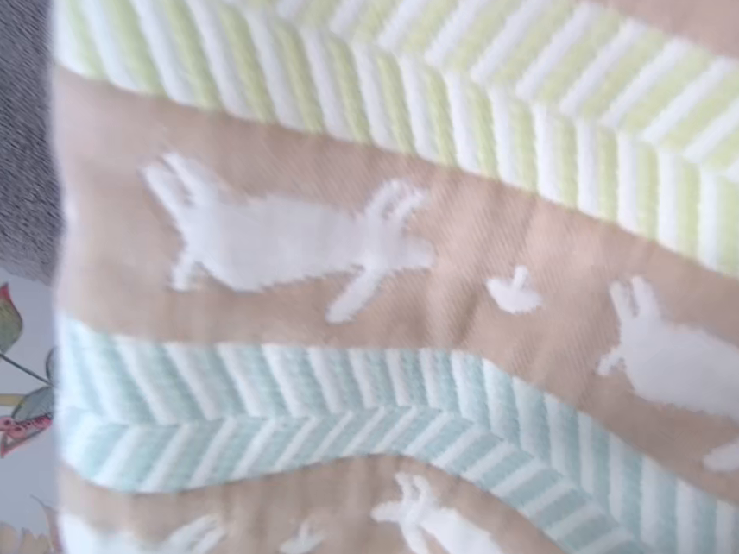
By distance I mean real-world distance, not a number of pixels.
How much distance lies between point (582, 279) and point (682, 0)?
39mm

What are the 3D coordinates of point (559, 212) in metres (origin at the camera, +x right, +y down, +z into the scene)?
(0.031, -0.010, 0.090)

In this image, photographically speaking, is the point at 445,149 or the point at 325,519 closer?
the point at 445,149

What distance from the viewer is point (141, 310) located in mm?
99

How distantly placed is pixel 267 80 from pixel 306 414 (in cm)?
5.3

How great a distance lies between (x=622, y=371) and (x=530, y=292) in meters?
0.020

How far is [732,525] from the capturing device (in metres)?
0.090

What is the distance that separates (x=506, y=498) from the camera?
0.111 meters

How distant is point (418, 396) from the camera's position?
0.111 m

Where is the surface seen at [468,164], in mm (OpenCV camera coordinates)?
(16, -16, 92)

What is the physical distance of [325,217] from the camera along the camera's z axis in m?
0.097

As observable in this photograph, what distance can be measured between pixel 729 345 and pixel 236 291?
80mm

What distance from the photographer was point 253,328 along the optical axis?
10.2 cm

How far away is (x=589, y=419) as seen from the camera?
0.320 feet

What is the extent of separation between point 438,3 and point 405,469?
81mm

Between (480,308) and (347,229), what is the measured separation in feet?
0.084

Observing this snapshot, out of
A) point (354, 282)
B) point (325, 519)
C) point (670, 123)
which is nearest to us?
point (670, 123)

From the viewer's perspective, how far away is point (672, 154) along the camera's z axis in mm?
81

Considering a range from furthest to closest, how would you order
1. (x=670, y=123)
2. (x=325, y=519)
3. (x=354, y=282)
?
(x=325, y=519)
(x=354, y=282)
(x=670, y=123)

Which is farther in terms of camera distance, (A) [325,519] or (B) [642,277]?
(A) [325,519]

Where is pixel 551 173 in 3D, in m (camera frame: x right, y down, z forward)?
(0.029, -0.015, 0.089)

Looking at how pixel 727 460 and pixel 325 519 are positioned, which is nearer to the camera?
pixel 727 460

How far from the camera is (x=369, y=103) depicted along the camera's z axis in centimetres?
9.1
